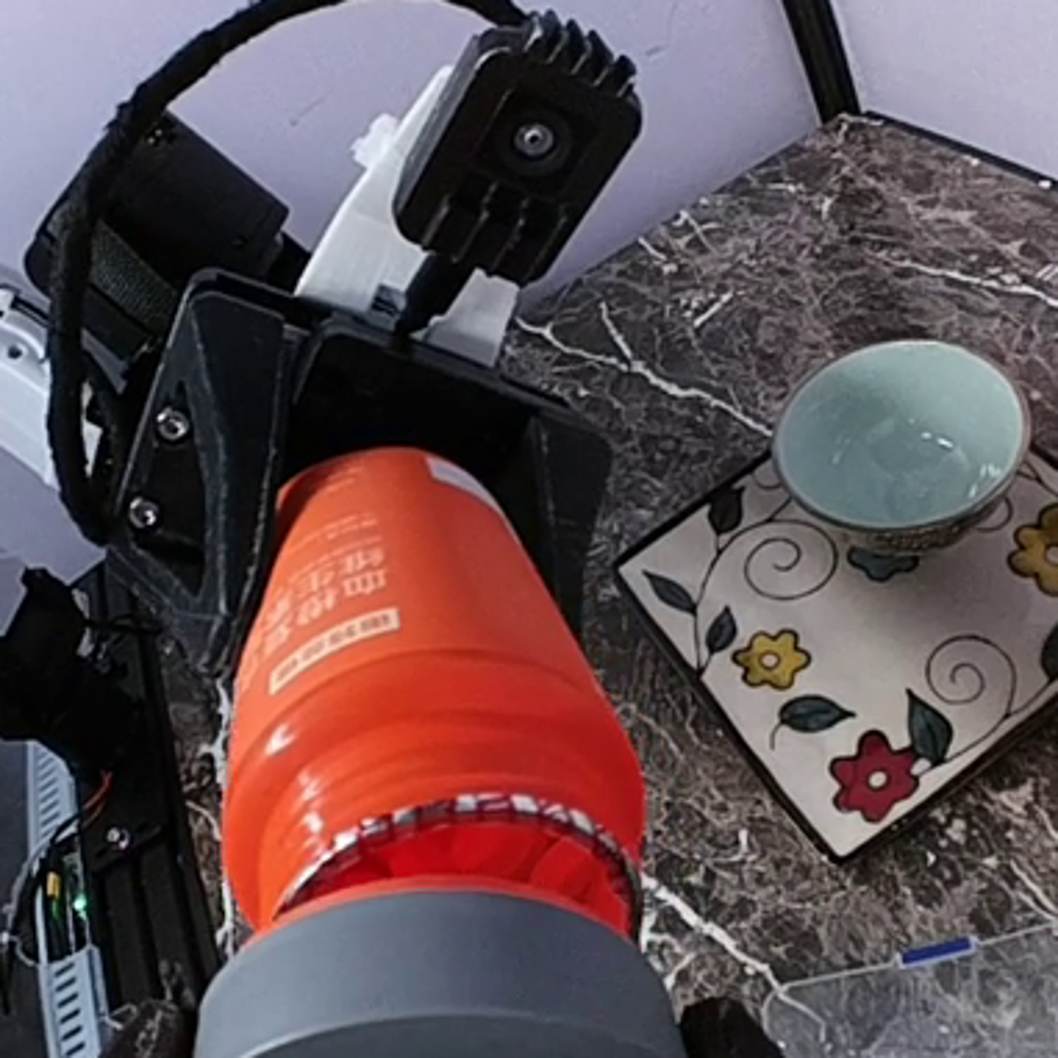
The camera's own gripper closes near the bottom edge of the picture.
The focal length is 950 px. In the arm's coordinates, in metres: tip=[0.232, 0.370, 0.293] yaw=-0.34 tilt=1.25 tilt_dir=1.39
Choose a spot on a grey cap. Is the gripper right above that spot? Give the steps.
Grey cap: at (440, 1056)
Where the gripper would land: (438, 1051)
Gap right in the picture ≈ 0.011 m
Gap up in the picture ≈ -0.007 m
Picture right, in the arm's axes = (cos(yaw), sin(yaw)) = (cos(-0.34), sin(-0.34)) = (0.943, -0.333)
Picture up, in the arm's axes = (-sin(yaw), cos(yaw)) = (0.333, 0.943)
Move = gap right × picture right + gap up × picture up = 0.011 × (0.943, -0.333) + (-0.007) × (0.333, 0.943) = (0.008, -0.010) m
Target = tip + move = (0.232, 0.370) + (0.008, -0.010) = (0.240, 0.360) m
Length of the move = √(0.008² + (-0.010)²) = 0.013 m
Lined up (within 0.02 m)? 0.013 < 0.02, so yes
